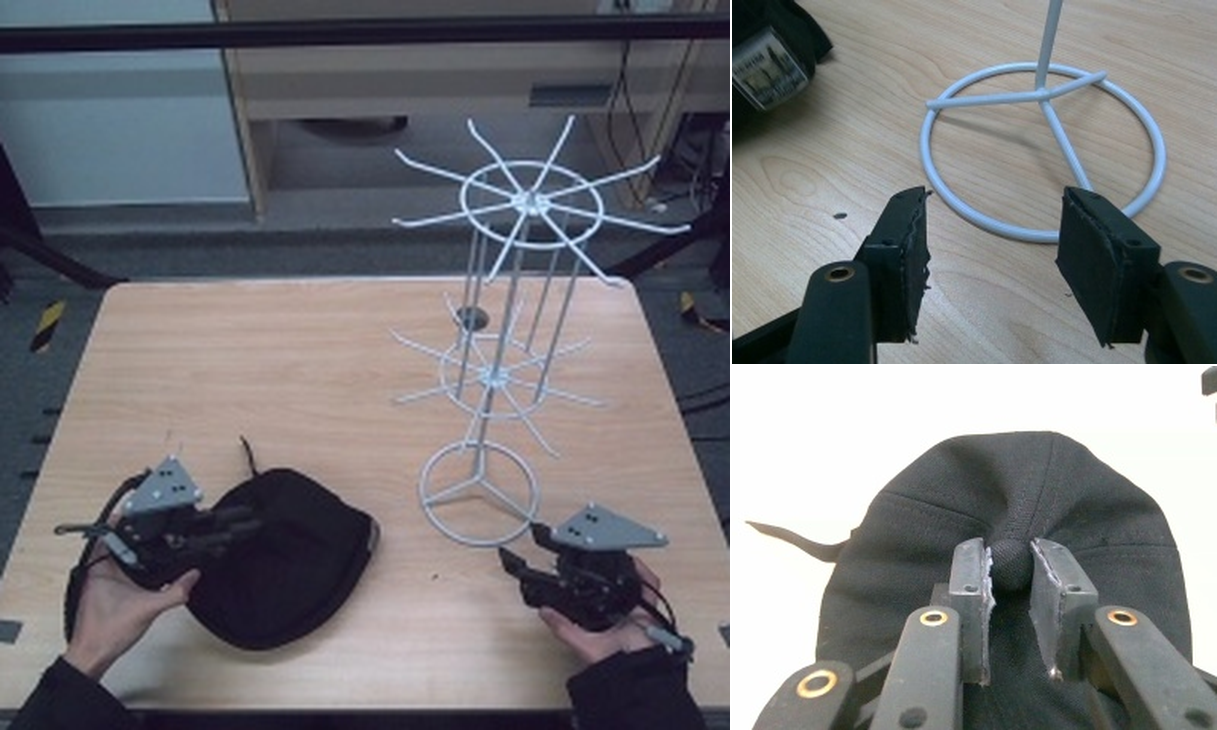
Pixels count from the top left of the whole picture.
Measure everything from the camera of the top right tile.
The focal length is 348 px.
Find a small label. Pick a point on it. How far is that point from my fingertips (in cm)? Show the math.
Where the fingertips would meet: at (991, 211), depth ≈ 11.2 cm
Small label: at (761, 67), depth ≈ 17.9 cm
Ahead = object depth − fingertip depth = 17.9 − 11.2 = 6.7 cm
Right of the fingertips ≈ -11.4 cm
Down from the fingertips ≈ -7.1 cm
Distance = √(ahead² + right² + down²) = √(6.7² + (-11.4)² + (-7.1)²) = 15.0 cm
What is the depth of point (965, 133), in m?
0.205
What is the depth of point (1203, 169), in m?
0.184
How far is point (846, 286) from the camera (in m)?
0.065
